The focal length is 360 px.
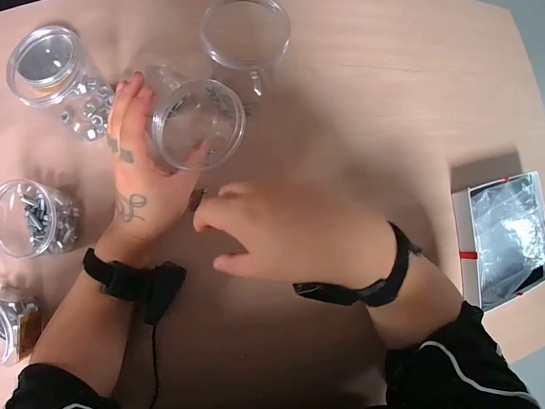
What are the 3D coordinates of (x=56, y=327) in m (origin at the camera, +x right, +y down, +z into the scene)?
(-0.218, 0.135, 0.305)

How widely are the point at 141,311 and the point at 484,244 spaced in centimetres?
46.9

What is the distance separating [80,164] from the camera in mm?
391

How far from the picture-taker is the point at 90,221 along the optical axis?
394mm

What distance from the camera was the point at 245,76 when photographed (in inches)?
17.02

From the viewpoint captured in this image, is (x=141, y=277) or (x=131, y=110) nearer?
(x=131, y=110)

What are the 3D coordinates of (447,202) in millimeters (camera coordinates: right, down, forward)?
(256, 0, 470)

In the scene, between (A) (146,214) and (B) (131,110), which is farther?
(A) (146,214)

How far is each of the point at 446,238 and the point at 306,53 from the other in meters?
0.321

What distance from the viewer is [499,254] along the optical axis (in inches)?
18.05

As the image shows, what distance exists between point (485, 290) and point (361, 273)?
33.4 cm

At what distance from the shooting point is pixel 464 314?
335mm

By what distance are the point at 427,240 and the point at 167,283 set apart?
0.343m

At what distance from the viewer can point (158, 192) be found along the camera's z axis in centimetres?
32.9

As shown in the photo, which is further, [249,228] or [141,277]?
[141,277]

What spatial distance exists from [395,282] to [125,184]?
0.259 m

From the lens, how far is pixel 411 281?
33.5 centimetres

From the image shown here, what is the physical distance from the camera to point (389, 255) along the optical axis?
10.36 inches

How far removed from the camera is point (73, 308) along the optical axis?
0.313 meters

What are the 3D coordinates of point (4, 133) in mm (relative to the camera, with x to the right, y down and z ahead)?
(-361, -94, 376)

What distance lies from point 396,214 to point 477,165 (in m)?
0.168
